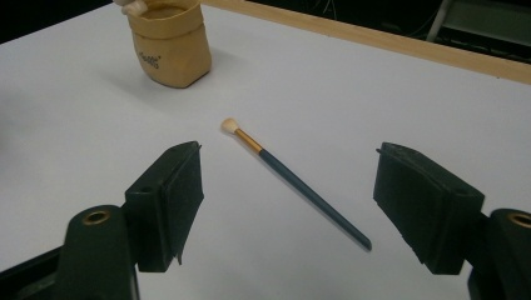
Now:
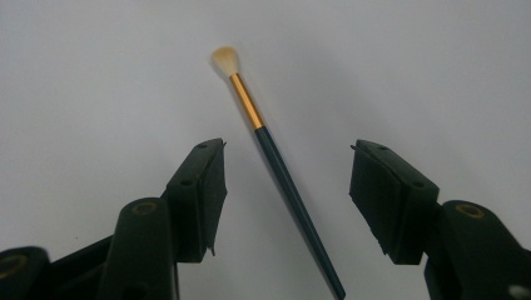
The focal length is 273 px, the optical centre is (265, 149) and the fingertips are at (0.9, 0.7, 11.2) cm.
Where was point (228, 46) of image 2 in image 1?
[230, 119]
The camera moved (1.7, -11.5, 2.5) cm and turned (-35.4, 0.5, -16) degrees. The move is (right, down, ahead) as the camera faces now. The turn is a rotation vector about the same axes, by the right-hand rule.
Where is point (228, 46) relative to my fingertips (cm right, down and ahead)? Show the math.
In image 1: (230, 119)
Lens distortion: small
Corrected for the turn = (230, 119) rotated by (35.4, -0.5, 16) degrees = (258, -105)
Shift in y = -105 − 46 = -151 px
Pixels from centre = -105 − 149 = -254 px
Depth = (focal length × move down − pixels from centre × move ahead) / shift = (273 × (-11.5) − (-254) × 2.5) / (-151) = (-3139.5 − (-635)) / (-151) = -2504.5 / (-151) = 16.6 cm
Right of the camera = (x − centre x) × depth / focal length = (228 − 265) × 16.6 / 273 = -2.2 cm
Down from the camera = (y − centre y) × depth / focal length = (46 − 149) × 16.6 / 273 = -6.3 cm
From the fingertips = (right, down, depth) − fingertips = (-2.2, -6.3, 16.6) − (0.9, 0.7, 11.2) = (-3.1, -7.0, 5.4) cm
Would the fingertips close on that exact spot? no
